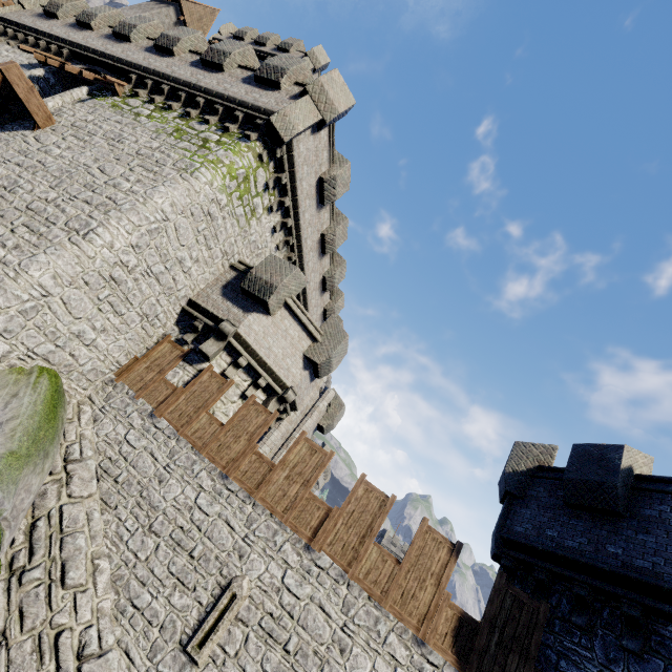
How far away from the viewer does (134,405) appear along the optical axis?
34.2 ft

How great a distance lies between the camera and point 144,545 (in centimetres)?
835

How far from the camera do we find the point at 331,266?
19.8 m

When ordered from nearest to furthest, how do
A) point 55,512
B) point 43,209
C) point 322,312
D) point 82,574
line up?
point 82,574, point 55,512, point 43,209, point 322,312

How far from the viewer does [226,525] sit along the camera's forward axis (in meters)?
8.62

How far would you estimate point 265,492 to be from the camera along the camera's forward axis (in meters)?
9.05

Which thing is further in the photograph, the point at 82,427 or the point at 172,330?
the point at 172,330

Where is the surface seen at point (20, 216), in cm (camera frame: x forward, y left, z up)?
(911, 855, 323)

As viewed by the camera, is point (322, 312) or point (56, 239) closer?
point (56, 239)

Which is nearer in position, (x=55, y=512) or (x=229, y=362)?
(x=55, y=512)

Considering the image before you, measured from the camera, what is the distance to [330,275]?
19.6 meters

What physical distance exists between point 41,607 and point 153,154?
12.4 m

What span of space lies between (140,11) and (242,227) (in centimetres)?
3010

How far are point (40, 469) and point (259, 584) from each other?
6.03 m

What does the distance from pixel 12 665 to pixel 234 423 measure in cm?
627

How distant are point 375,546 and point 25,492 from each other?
837 centimetres

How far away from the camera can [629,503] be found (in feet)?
27.2

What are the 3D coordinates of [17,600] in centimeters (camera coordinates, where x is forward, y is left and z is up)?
(735, 697, -578)

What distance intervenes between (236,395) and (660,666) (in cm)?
1196

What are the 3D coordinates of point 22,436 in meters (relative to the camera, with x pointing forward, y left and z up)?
(7.64, 7.12, -2.28)

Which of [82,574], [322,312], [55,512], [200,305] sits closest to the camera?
[82,574]

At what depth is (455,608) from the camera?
7.70m

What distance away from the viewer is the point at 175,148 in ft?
36.8
